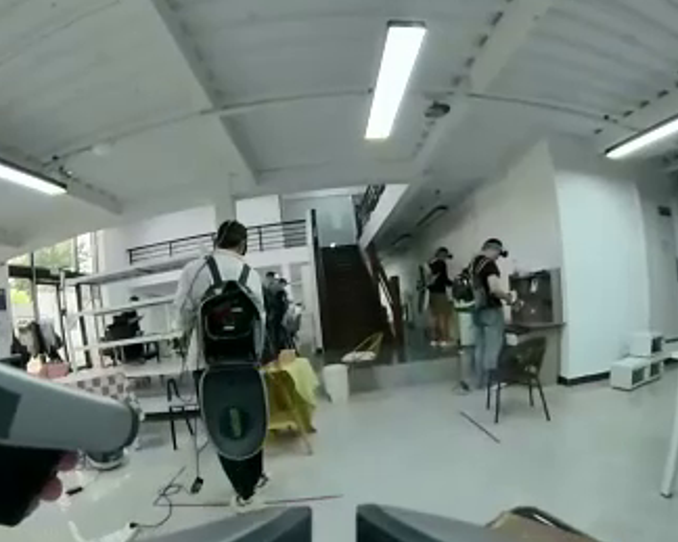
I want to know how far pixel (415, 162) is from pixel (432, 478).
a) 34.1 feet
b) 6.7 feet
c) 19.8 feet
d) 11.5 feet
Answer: d
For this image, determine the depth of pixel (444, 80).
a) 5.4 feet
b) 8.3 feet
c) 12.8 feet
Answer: b
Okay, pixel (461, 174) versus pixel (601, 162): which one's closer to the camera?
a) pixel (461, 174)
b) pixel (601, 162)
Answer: b
